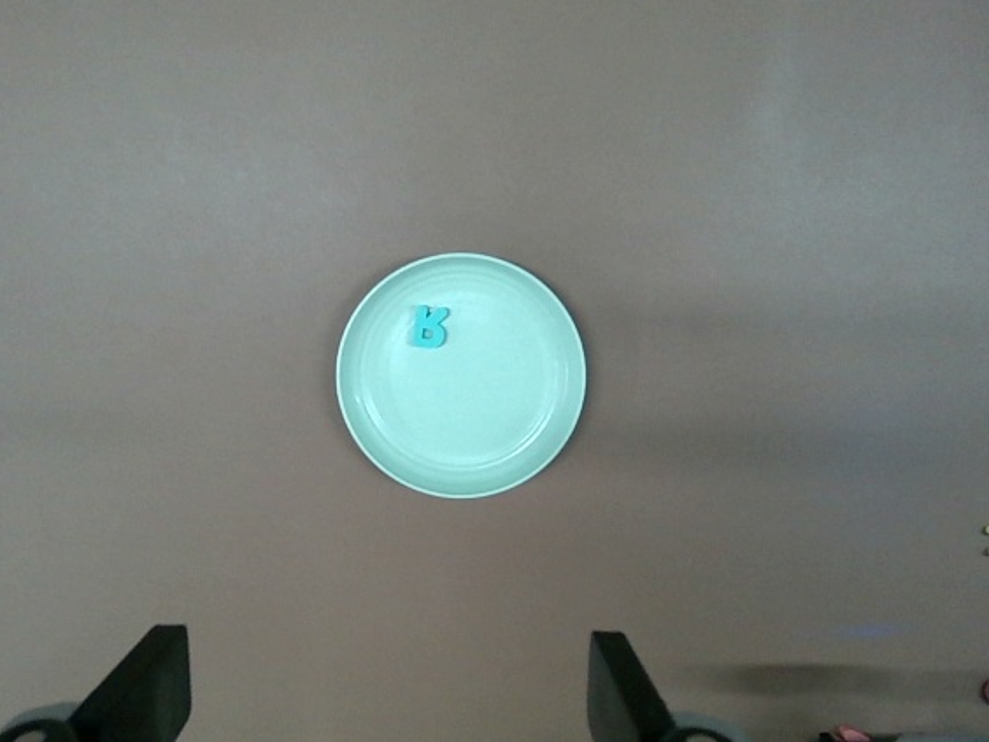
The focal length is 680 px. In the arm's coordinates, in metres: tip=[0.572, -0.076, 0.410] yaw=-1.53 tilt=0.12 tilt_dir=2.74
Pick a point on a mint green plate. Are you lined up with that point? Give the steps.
Mint green plate: at (460, 378)
Going straight down, the gripper lands at: (445, 386)
Gap right in the image: about 0.012 m
Gap up in the image: about 0.007 m
Image right, in the arm's axes = (cos(yaw), sin(yaw)) = (cos(-1.53), sin(-1.53)) = (0.041, -0.999)
Image up, in the arm's axes = (-sin(yaw), cos(yaw)) = (0.999, 0.041)
Move = gap right * image right + gap up * image up = 0.012 * (0.041, -0.999) + 0.007 * (0.999, 0.041) = (0.007, -0.012) m
Goal = tip + move = (0.572, -0.076) + (0.007, -0.012) = (0.579, -0.088) m
Length of the move = sqrt(0.007^2 + (-0.012)^2) = 0.014 m
Lined up (within 0.02 m)? 0.014 < 0.02, so yes
